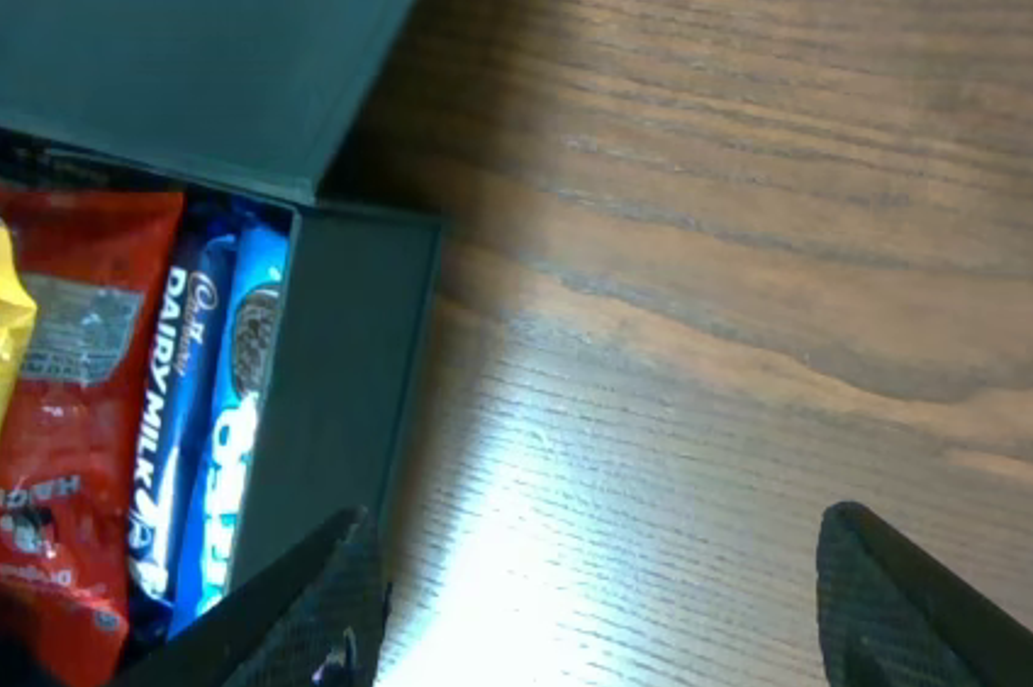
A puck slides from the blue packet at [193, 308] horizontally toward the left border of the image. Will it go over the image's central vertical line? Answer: no
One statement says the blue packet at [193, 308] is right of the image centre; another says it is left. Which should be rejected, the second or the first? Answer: the first
